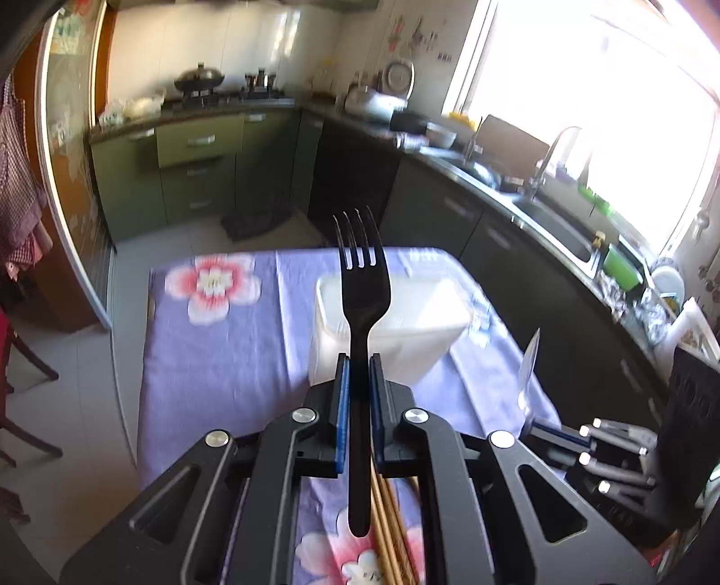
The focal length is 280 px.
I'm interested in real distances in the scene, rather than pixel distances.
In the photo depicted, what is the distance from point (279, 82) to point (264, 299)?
6.734 ft

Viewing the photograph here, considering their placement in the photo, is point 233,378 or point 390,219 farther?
point 390,219

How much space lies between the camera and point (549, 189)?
985 mm

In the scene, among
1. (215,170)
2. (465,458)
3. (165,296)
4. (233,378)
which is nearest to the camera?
(465,458)

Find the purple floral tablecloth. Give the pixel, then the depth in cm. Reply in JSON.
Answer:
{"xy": [211, 351], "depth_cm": 32.1}

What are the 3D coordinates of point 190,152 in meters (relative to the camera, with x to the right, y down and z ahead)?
(-0.858, -0.727, 1.089)

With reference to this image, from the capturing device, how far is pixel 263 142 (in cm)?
139.6

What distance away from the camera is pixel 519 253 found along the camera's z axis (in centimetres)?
71.4

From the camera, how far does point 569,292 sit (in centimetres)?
60.8

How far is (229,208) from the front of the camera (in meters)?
1.593

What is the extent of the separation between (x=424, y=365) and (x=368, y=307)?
17.4 cm

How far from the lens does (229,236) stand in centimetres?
157.5

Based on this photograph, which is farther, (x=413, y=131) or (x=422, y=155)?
(x=413, y=131)

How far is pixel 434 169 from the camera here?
0.864 m

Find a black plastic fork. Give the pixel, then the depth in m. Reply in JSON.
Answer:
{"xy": [362, 289], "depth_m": 0.137}

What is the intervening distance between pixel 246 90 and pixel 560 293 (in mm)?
1976

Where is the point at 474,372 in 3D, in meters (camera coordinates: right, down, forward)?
(0.180, 0.120, 0.390)

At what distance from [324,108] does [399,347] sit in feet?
5.306

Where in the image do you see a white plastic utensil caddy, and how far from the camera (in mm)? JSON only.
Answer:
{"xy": [418, 310], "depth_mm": 241}

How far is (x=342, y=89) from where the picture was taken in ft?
5.515
